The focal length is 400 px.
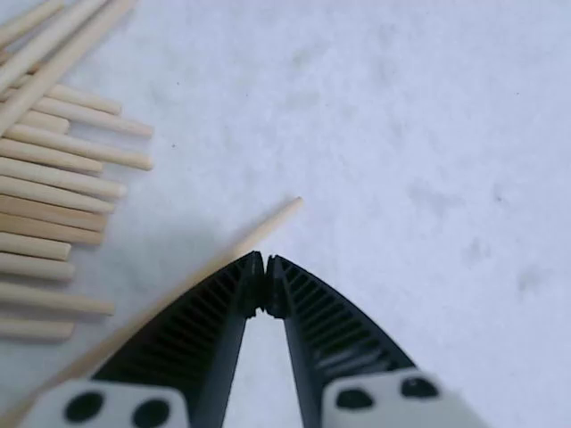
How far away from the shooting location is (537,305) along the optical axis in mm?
175

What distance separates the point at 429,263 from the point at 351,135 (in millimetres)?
60

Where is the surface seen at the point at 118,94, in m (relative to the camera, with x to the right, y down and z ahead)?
(-0.055, -0.038, 0.138)

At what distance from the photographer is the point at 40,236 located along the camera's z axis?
12.2cm

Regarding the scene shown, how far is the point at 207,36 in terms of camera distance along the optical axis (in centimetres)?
15.0

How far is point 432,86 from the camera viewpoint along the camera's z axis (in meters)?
0.175

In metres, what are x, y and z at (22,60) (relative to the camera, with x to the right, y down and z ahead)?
(-0.077, -0.044, 0.121)

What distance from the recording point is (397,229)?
0.162m

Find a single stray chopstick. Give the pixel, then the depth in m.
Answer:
(260, 234), 0.144 m

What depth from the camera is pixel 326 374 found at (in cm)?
8.2

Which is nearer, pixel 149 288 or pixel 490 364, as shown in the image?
pixel 149 288

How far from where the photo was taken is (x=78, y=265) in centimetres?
12.8

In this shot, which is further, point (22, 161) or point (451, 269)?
point (451, 269)

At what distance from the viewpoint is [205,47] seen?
5.86 inches

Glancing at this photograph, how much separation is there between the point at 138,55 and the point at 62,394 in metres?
0.111

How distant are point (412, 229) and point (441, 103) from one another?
0.057m

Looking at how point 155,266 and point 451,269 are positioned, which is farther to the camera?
point 451,269

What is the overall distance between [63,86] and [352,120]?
0.338ft
